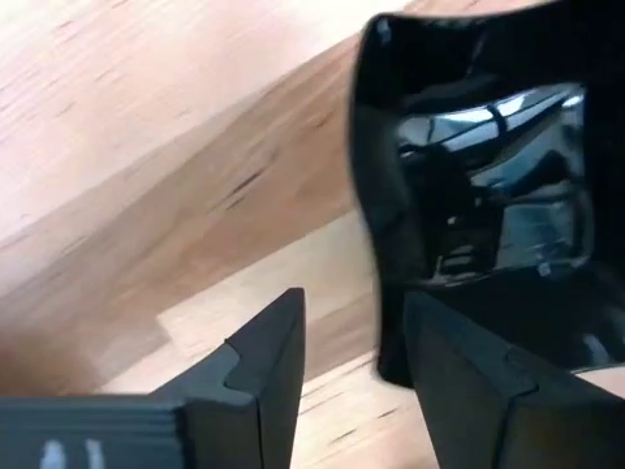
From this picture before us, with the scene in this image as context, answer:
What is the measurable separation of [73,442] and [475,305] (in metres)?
0.120

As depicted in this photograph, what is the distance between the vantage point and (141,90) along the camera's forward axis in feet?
0.402

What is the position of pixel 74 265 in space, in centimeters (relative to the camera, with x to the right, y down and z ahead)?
(-7.5, 1.0, 13.4)

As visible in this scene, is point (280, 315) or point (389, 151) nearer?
point (280, 315)

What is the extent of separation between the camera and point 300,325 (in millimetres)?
88

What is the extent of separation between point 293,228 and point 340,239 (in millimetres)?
15

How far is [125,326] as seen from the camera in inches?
5.45

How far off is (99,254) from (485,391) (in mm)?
117

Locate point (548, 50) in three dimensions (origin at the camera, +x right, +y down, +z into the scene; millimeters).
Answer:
(66, -51, 115)

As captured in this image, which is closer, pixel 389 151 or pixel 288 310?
pixel 288 310

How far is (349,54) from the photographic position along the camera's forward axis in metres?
0.119

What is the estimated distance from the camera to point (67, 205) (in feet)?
0.427

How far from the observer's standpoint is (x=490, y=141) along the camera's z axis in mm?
123

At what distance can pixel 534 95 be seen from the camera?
4.69 inches

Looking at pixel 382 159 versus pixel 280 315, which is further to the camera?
pixel 382 159

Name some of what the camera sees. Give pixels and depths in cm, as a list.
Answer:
- half-cropped plate (491,235): 12.9 cm

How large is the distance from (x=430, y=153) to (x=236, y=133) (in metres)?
0.058

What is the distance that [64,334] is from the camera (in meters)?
0.139
